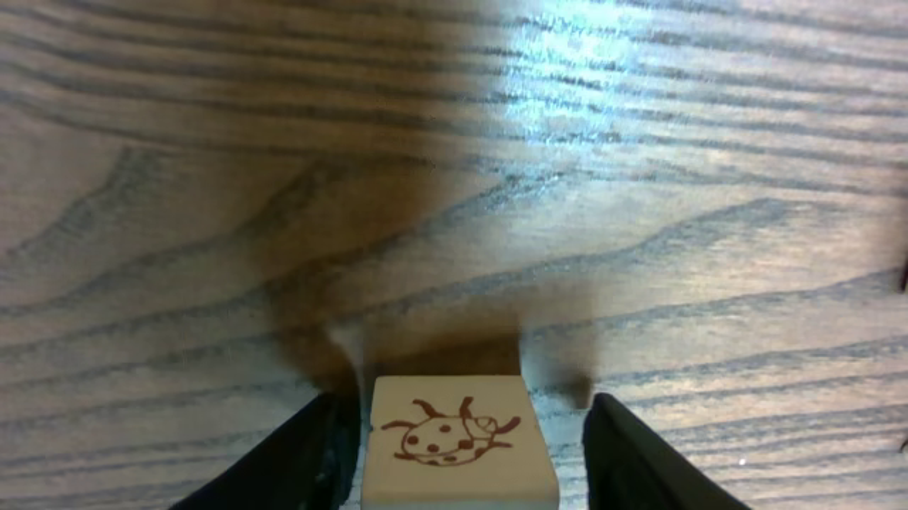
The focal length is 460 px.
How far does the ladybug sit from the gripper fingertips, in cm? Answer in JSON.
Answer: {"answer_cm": 1.7}
